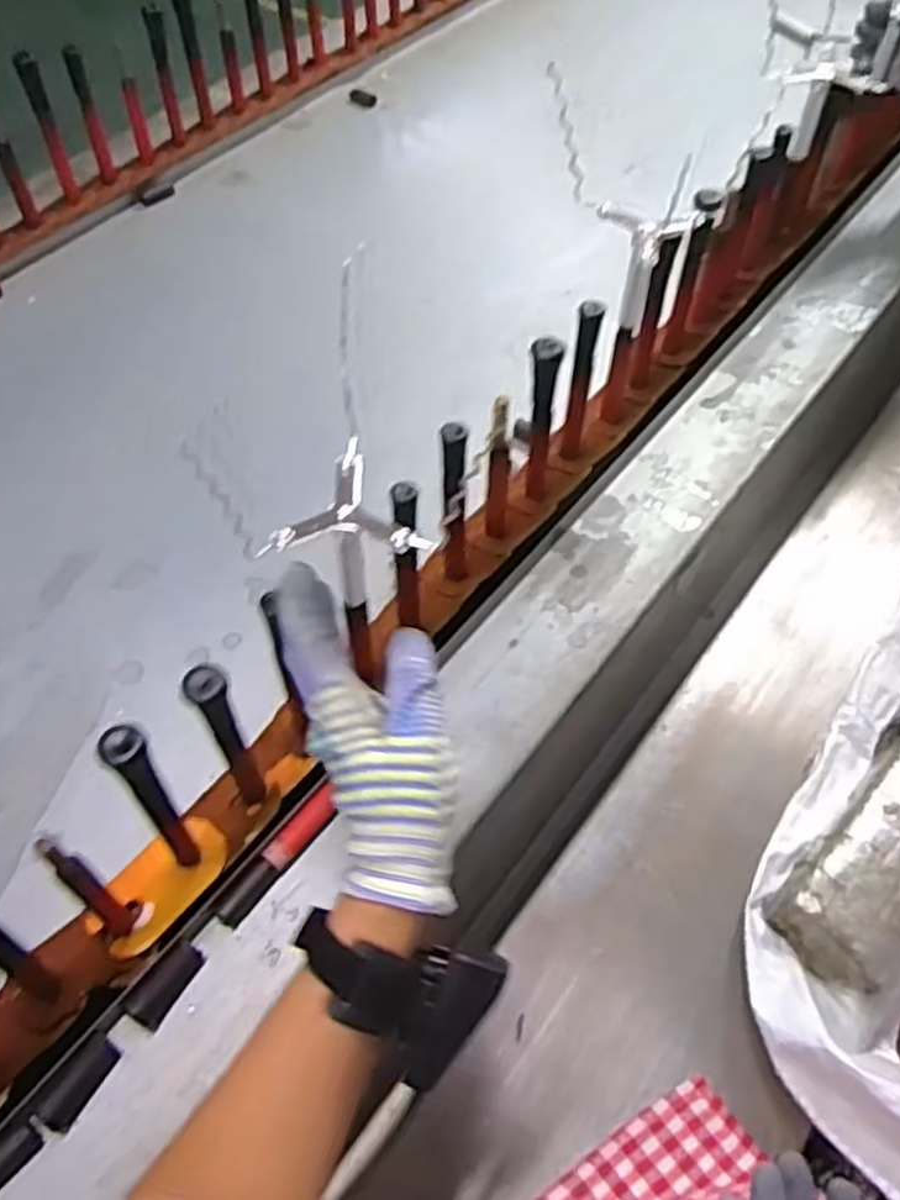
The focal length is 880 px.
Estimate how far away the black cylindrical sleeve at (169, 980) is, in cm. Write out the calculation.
Edges: (191, 944), (135, 1022)
True span ≈ 5.6 cm
Span in pixels = √((191 - 135)² + (1022 - 944)²) = 96 px
Depth = focal length × true span / span in pixels = 880 × 5.6 / 96 = 51.3 cm
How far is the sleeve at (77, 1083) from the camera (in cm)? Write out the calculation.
Edges: (108, 1037), (43, 1126)
True span ≈ 6.0 cm
Span in pixels = √((108 - 43)² + (1126 - 1037)²) = 110 px
Depth = focal length × true span / span in pixels = 880 × 6.0 / 110 = 48.0 cm
